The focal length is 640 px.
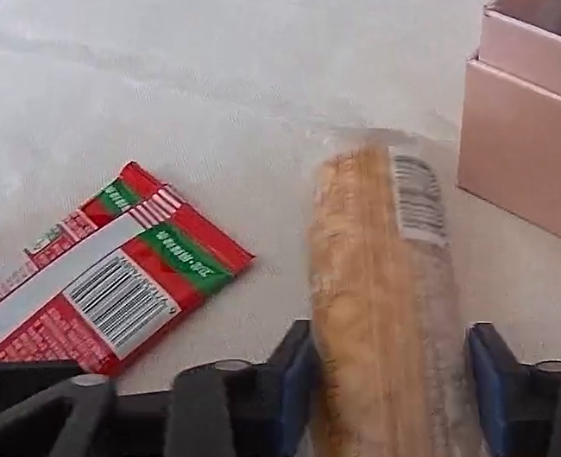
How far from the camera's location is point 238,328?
0.599ft

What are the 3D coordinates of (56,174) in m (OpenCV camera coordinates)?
(-0.086, -0.019, 0.236)

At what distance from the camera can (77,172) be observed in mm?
235

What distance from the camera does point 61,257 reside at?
19.7 centimetres

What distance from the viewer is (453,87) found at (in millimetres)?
238

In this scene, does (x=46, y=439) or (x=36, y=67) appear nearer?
(x=46, y=439)

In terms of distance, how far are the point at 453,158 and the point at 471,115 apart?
35 mm

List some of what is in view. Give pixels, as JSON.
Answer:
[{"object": "long clear-wrapped biscuit roll", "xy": [382, 295]}]

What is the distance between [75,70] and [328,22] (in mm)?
118

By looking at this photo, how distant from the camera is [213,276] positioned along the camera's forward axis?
19.0 centimetres

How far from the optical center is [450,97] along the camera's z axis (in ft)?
0.767

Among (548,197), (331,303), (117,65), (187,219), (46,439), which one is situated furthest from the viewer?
(117,65)

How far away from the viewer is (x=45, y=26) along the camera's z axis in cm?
31.4

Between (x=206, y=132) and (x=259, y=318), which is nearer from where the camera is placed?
(x=259, y=318)

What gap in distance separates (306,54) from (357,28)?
28mm

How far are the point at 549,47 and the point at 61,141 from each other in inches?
7.31

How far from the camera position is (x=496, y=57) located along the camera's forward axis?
0.161 m

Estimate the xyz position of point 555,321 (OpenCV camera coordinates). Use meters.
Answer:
(0.076, 0.027, 0.167)
